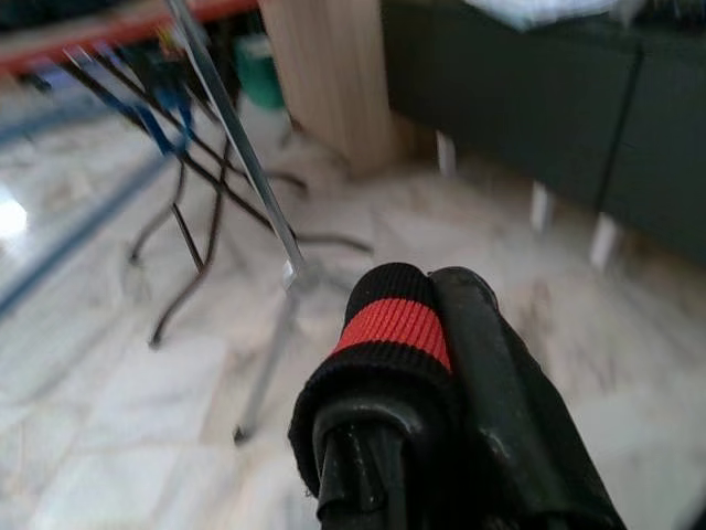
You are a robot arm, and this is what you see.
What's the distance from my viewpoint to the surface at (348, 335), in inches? 2.8
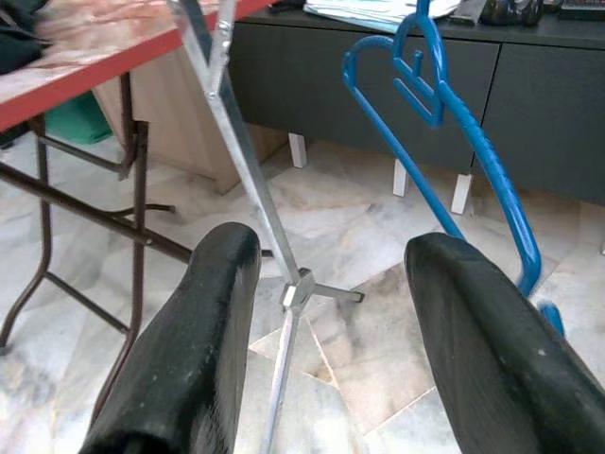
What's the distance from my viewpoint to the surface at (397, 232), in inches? 43.8
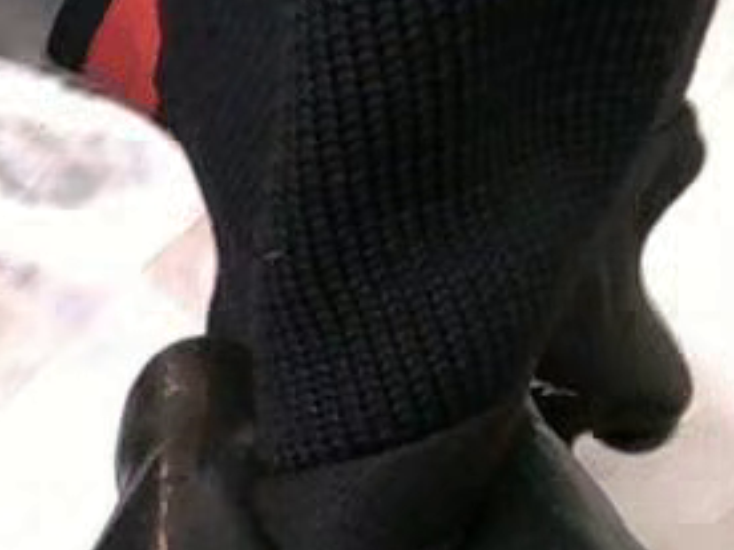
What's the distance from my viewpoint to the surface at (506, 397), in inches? 2.5
